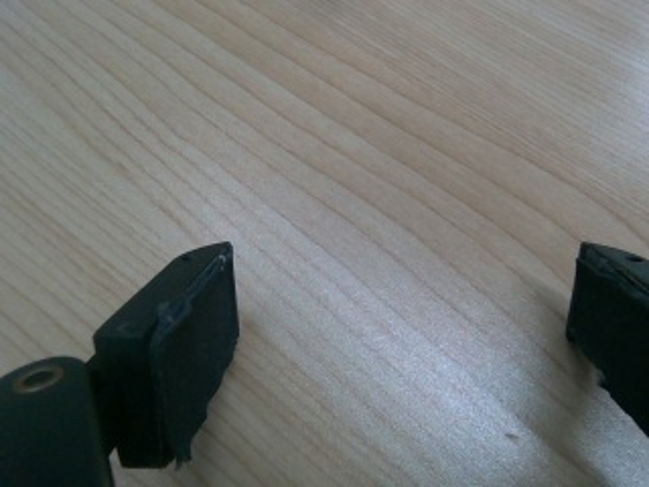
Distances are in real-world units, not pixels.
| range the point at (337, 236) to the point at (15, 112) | 11.4 cm. |
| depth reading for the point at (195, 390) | 7.4 cm. |
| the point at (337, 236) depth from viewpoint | 11.6 cm. |
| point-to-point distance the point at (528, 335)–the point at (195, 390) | 7.3 cm. |
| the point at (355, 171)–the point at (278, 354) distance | 5.5 cm. |
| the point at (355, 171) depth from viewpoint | 12.6 cm. |
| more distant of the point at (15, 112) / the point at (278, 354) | The point at (15, 112). |
